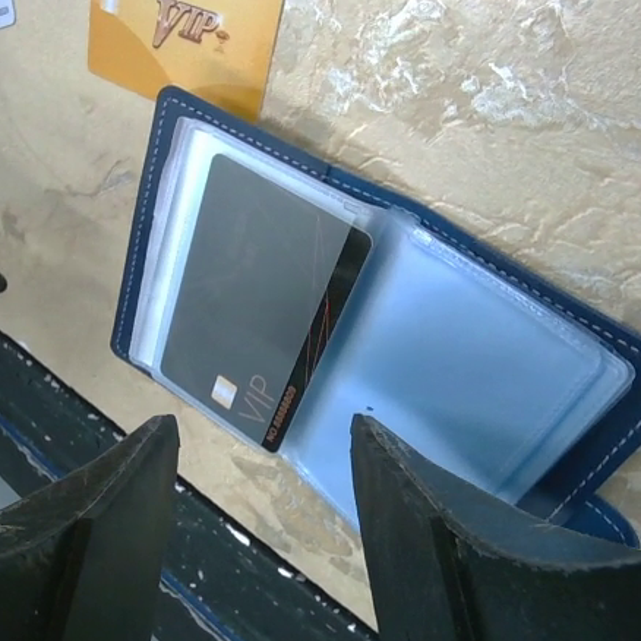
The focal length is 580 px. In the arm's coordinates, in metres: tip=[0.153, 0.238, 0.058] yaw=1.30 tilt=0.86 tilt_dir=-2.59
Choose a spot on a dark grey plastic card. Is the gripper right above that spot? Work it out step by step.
Dark grey plastic card: pixel (265, 248)
Where the gripper would land: (333, 389)
Offset right in the picture ≈ -0.019 m
Offset up in the picture ≈ 0.041 m
Picture right, in the arm's axes = (cos(yaw), sin(yaw)) = (cos(1.30), sin(1.30)) = (0.267, 0.964)
Picture up, in the arm's axes = (-sin(yaw), cos(yaw)) = (-0.964, 0.267)
Move = offset right · picture right + offset up · picture up = -0.019 · (0.267, 0.964) + 0.041 · (-0.964, 0.267) = (-0.045, -0.007) m
Goal = tip + move = (0.153, 0.238) + (-0.045, -0.007) = (0.108, 0.231) m
Length of the move = √((-0.045)² + (-0.007)²) = 0.046 m
Lined up (within 0.02 m)? 0.046 ≥ 0.02, so no
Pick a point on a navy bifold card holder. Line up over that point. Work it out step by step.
Navy bifold card holder: pixel (299, 297)
Where the gripper would land: (333, 389)
Offset right in the picture ≈ -0.009 m
Offset up in the picture ≈ 0.029 m
Picture right, in the arm's axes = (cos(yaw), sin(yaw)) = (cos(1.30), sin(1.30)) = (0.267, 0.964)
Picture up, in the arm's axes = (-sin(yaw), cos(yaw)) = (-0.964, 0.267)
Move = offset right · picture right + offset up · picture up = -0.009 · (0.267, 0.964) + 0.029 · (-0.964, 0.267) = (-0.030, -0.001) m
Goal = tip + move = (0.153, 0.238) + (-0.030, -0.001) = (0.123, 0.237) m
Length of the move = √((-0.030)² + (-0.001)²) = 0.030 m
Lined up before moving (within 0.02 m)? 0.030 ≥ 0.02, so no
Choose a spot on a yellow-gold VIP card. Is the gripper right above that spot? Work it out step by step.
Yellow-gold VIP card: pixel (207, 46)
Where the gripper would land: (333, 389)
Offset right in the picture ≈ -0.055 m
Offset up in the picture ≈ 0.100 m
Picture right, in the arm's axes = (cos(yaw), sin(yaw)) = (cos(1.30), sin(1.30)) = (0.267, 0.964)
Picture up, in the arm's axes = (-sin(yaw), cos(yaw)) = (-0.964, 0.267)
Move = offset right · picture right + offset up · picture up = -0.055 · (0.267, 0.964) + 0.100 · (-0.964, 0.267) = (-0.111, -0.026) m
Goal = tip + move = (0.153, 0.238) + (-0.111, -0.026) = (0.042, 0.212) m
Length of the move = √((-0.111)² + (-0.026)²) = 0.114 m
Lined up (within 0.02 m)? 0.114 ≥ 0.02, so no
